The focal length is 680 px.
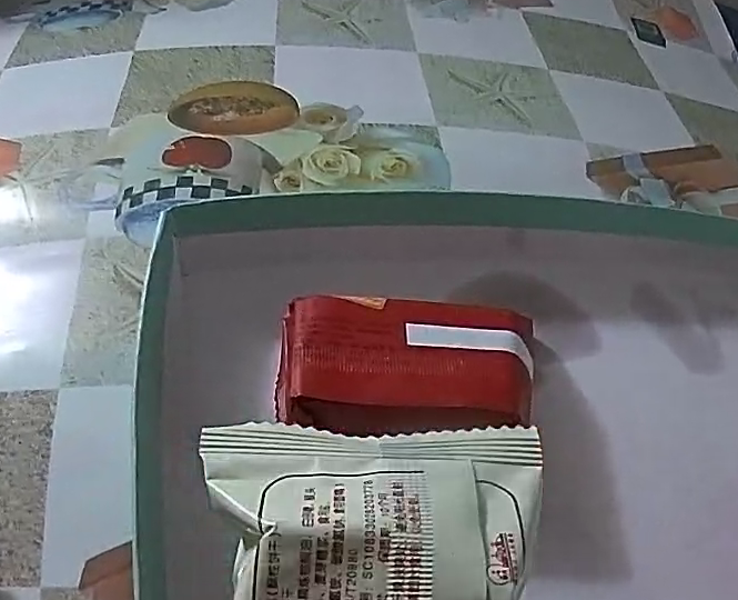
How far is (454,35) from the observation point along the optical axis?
0.34 m

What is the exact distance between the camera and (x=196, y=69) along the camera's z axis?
11.63 inches

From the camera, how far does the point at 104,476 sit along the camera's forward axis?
0.18 metres

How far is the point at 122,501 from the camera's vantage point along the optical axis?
17.5cm

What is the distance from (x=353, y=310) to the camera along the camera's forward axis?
18.8 cm

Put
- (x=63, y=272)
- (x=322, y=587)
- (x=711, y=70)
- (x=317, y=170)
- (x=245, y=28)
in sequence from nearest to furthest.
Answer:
(x=322, y=587) < (x=63, y=272) < (x=317, y=170) < (x=245, y=28) < (x=711, y=70)

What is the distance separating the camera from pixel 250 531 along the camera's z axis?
10.6 centimetres

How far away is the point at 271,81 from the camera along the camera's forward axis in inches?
11.57

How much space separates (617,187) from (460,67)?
96mm

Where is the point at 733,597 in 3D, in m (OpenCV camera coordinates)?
(0.115, 0.085, 0.176)

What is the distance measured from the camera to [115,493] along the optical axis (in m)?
0.18

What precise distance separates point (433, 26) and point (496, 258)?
168mm

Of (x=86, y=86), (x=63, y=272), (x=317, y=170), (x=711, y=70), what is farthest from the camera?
(x=711, y=70)

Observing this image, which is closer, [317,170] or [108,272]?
[108,272]

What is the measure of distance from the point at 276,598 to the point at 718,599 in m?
0.15

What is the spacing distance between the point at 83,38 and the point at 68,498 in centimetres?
24.4

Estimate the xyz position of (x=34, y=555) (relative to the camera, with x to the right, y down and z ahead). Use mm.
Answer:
(-93, 65, 162)

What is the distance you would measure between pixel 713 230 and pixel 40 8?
0.35 m

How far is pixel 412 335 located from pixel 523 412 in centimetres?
3.6

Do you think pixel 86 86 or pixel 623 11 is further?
pixel 623 11

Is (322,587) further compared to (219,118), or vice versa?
(219,118)

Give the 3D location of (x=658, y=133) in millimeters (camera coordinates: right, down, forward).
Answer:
(139, -89, 311)

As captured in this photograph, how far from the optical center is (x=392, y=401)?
16.7cm
